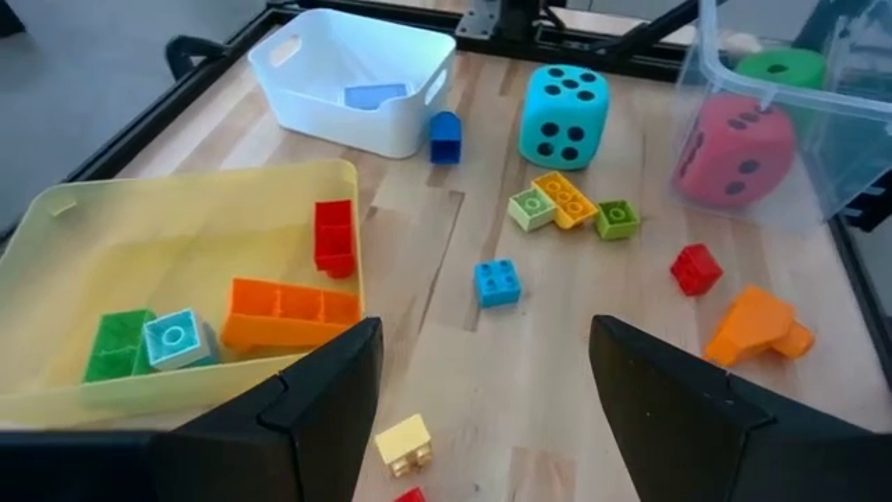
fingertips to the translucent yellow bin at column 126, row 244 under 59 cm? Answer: yes
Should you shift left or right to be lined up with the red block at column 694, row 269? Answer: right
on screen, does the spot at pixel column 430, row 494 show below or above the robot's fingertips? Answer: below
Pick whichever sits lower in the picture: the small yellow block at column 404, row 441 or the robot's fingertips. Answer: the small yellow block at column 404, row 441
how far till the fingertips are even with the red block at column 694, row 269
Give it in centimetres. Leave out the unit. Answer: 25.6
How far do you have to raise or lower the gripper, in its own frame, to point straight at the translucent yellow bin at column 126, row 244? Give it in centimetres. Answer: down by 7.7
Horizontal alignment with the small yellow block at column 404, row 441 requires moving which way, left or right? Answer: left
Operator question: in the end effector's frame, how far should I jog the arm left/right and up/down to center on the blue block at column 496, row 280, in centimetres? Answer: right by 2.8, then down by 9.3
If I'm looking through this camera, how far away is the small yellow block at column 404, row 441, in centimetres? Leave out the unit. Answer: 28.2
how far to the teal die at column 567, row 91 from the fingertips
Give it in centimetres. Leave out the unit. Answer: 39.6
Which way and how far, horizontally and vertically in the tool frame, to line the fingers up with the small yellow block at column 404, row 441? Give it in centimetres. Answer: left by 3.9, then down by 15.1
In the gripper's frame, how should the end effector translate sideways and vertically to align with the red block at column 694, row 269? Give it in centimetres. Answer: right by 19.6, then down by 8.5
